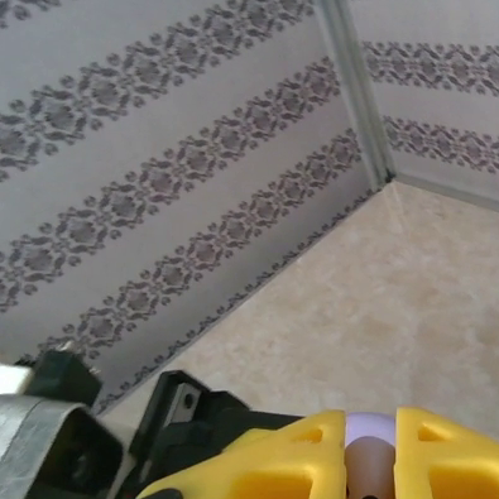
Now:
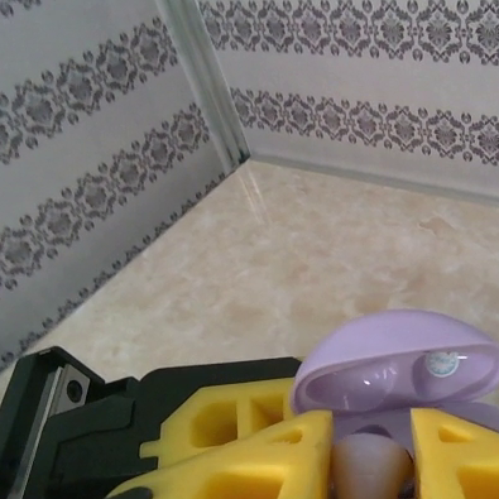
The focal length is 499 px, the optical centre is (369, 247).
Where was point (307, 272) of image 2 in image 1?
[436, 296]
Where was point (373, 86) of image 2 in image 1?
out of view
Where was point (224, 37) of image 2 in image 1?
[381, 72]
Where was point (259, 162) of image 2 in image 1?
[403, 183]
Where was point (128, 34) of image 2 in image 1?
[301, 73]
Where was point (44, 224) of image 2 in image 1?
[225, 230]
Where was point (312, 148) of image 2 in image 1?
[453, 174]
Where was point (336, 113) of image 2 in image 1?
[478, 145]
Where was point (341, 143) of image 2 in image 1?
[481, 173]
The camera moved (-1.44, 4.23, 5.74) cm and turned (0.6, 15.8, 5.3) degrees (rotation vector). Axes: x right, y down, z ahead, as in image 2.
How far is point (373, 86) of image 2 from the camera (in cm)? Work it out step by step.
In image 1: out of view, so can't triangulate
Depth ≈ 65.8 cm
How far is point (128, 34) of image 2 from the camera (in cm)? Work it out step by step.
In image 1: (301, 73)
Lens distortion: small
Corrected for the turn = (301, 73) rotated by (-0.6, -15.8, -5.3) degrees = (135, 79)
Disparity in y = 79 - 34 = 45 px
Pixels from centre = 79 - 247 = -168 px
Depth = (focal length · move down - pixels from centre · move ahead) / disparity = (499 · 4.23 - (-168) · 5.74) / 45 = (2110.77 - (-964.32)) / 45 = 3075.09 / 45 = 68.3 cm
